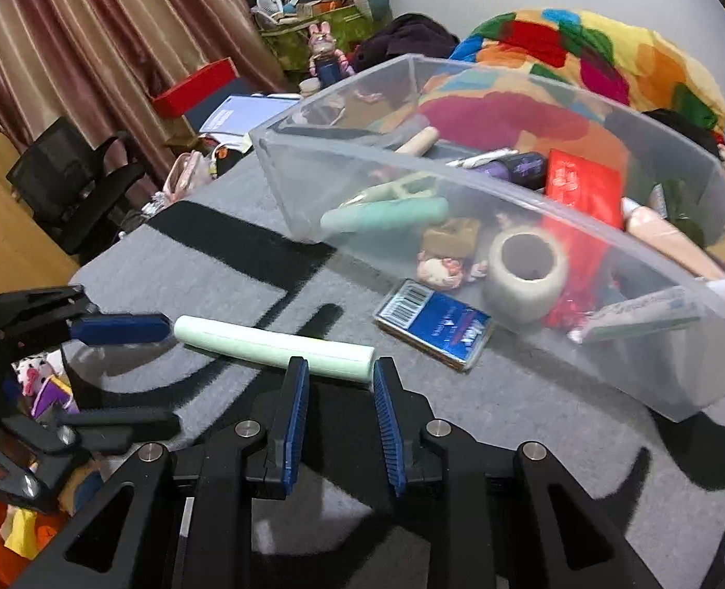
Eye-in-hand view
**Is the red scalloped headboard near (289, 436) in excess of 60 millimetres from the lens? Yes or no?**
I can't tell, because I don't see any red scalloped headboard.

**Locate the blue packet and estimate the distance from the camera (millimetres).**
(437, 323), 137 millimetres

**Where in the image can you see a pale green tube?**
(274, 347)

